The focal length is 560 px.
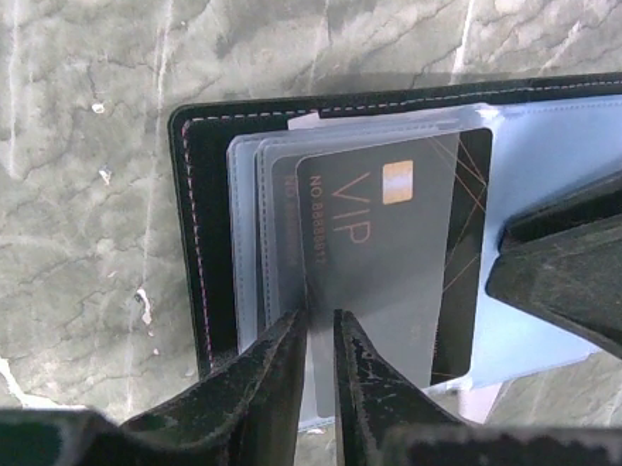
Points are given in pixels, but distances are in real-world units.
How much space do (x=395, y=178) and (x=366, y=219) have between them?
1.3 centimetres

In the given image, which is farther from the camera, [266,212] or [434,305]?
[434,305]

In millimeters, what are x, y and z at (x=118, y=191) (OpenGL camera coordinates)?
(-45, 10, -131)

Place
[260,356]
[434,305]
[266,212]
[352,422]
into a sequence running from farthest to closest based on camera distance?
[434,305] → [266,212] → [260,356] → [352,422]

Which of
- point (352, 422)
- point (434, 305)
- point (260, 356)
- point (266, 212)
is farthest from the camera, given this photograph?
point (434, 305)

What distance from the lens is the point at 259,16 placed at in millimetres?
128

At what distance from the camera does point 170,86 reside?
12.7cm

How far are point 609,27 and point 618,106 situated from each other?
0.02 m

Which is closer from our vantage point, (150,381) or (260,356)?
(260,356)

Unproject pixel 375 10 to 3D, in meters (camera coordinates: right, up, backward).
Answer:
(0.016, 0.055, -0.137)

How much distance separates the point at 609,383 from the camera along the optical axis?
232 millimetres

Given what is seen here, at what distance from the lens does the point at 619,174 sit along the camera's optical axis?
15.1 cm

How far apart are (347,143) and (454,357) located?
3.34 inches

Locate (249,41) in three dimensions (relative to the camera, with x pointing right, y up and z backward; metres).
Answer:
(-0.014, 0.044, -0.130)

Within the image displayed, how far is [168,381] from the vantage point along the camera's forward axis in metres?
0.15

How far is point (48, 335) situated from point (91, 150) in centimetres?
4.8

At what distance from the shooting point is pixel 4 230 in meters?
0.13

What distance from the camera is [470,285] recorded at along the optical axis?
0.17 m

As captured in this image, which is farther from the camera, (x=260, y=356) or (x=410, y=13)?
(x=410, y=13)

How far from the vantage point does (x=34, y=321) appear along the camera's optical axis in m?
0.14

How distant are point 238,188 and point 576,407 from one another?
0.604ft

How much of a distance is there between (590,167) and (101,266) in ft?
0.48

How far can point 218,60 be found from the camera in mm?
129
